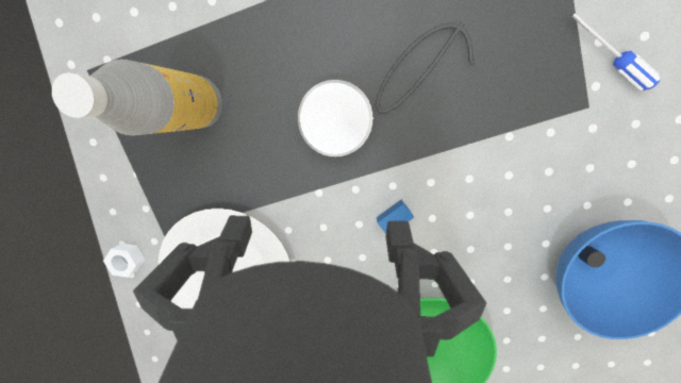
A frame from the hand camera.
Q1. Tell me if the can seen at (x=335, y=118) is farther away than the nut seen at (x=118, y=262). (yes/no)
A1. no

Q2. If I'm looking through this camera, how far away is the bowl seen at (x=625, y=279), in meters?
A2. 0.420 meters

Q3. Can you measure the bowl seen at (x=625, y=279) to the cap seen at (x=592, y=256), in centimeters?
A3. 6.9 centimeters

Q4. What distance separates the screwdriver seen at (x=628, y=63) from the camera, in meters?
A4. 0.349 meters

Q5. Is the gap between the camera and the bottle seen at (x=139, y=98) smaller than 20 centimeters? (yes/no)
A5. no

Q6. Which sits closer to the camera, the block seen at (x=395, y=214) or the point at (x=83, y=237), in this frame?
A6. the block seen at (x=395, y=214)

